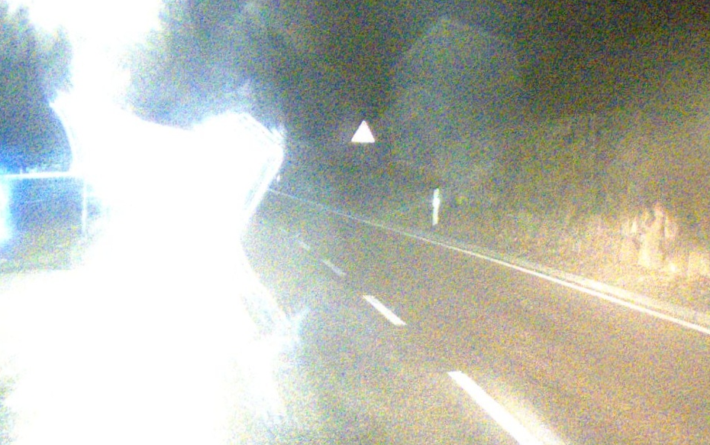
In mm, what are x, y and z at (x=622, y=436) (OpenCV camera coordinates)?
(1608, 1219, 7545)

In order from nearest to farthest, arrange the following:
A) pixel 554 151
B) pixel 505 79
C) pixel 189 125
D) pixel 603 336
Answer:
pixel 603 336
pixel 554 151
pixel 189 125
pixel 505 79

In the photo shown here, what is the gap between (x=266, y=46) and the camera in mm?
44784

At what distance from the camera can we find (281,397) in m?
8.29

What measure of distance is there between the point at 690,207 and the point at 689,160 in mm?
658

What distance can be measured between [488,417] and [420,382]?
38.9 inches

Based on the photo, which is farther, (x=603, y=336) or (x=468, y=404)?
(x=603, y=336)

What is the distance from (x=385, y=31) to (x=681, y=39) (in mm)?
18553

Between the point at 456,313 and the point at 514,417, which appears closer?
the point at 514,417

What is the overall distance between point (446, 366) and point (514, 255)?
1237cm

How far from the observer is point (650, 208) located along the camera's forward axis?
18.4 m

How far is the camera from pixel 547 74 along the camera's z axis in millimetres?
36893

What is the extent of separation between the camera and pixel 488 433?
7688mm

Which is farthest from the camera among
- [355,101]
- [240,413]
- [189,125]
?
[355,101]

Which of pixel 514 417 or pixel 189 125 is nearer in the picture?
pixel 514 417

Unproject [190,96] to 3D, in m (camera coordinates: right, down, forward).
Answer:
(-3.62, -2.63, 26.84)

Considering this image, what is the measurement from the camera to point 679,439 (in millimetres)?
7413

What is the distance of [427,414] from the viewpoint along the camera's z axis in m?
8.14

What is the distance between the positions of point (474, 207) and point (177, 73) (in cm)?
795

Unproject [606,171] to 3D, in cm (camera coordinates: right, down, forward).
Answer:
(418, -81, 2069)

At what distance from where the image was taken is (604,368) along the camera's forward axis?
10046mm

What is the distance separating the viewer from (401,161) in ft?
149

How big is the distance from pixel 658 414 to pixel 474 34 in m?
35.9
